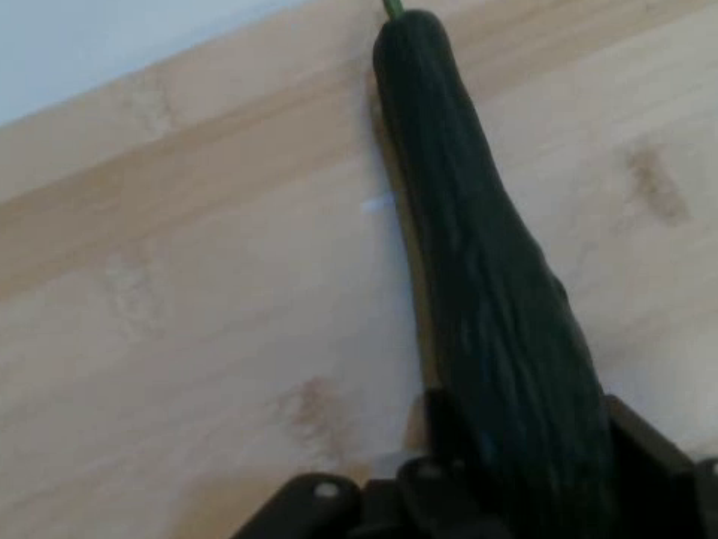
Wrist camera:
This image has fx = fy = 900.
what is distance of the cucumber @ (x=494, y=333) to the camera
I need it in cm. Measured from the camera, the cucumber @ (x=494, y=333) is 16 cm away.
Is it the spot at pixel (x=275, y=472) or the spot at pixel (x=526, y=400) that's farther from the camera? In this photo, of the spot at pixel (x=275, y=472) and the spot at pixel (x=526, y=400), the more distant one is the spot at pixel (x=275, y=472).
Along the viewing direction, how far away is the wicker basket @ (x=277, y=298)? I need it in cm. This photo doesn't show any wicker basket.
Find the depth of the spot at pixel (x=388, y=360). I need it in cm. The range from the camera to the spot at pixel (x=388, y=360) is 22 cm.
